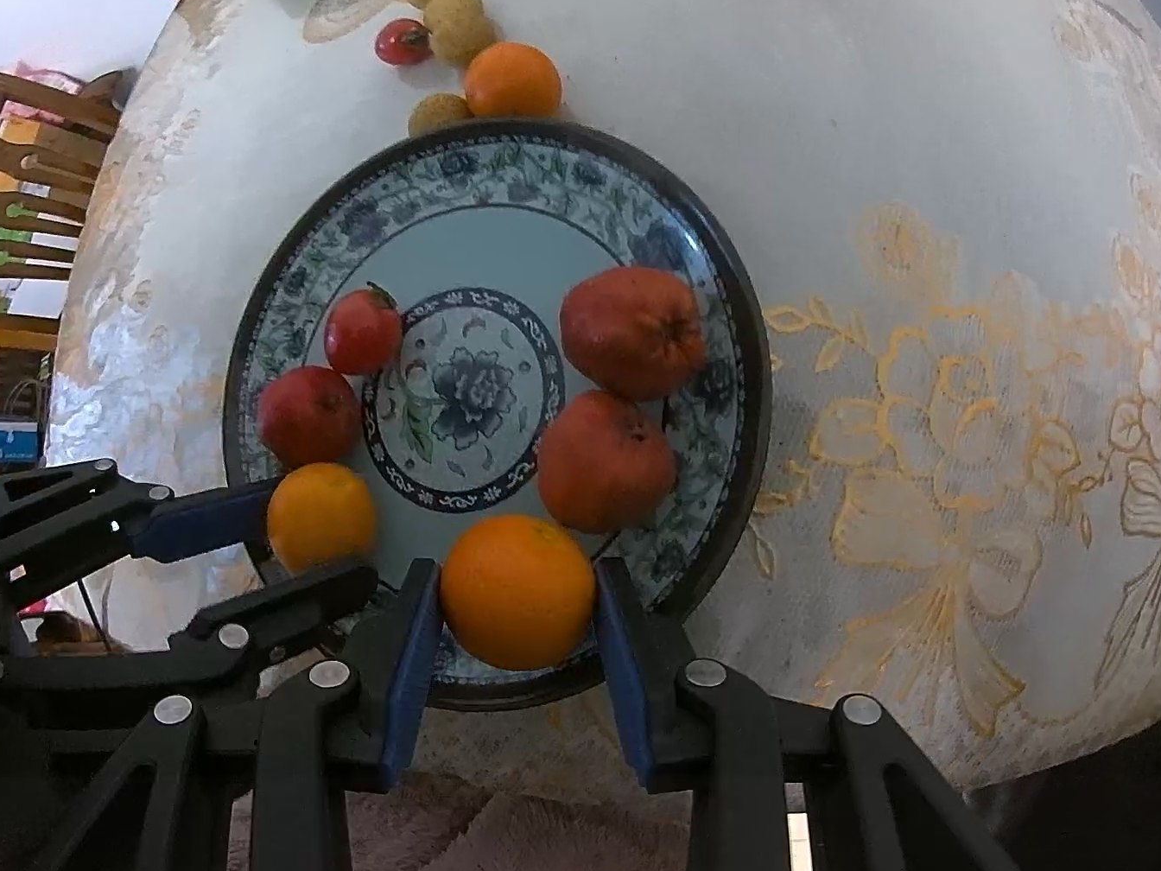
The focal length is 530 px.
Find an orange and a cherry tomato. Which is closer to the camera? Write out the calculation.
Orange: pixel (517, 588), depth ≈ 10.4 cm
Cherry tomato: pixel (364, 322), depth ≈ 15.0 cm
Comparison: 10.4 < 15.0
Closer: orange
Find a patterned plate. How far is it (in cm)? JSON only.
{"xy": [478, 221], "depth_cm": 15.9}
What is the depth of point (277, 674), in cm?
18.4
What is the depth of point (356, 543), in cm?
14.3
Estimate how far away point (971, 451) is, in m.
0.110
